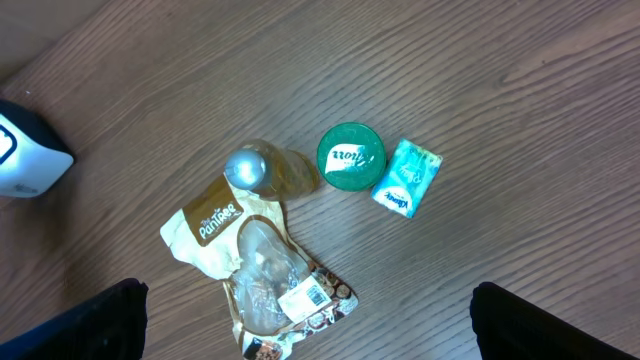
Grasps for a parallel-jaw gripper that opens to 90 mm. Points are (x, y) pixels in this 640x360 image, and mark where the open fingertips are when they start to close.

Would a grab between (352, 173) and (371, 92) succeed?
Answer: No

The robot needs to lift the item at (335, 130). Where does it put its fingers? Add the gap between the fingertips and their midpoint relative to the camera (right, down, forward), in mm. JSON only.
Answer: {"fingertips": [[342, 198], [361, 118]], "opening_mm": 83, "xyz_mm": [35, -20, 329]}

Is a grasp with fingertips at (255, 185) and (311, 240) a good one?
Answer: No

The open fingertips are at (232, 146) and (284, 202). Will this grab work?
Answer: Yes

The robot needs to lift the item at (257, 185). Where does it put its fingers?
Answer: [[263, 206], [269, 130]]

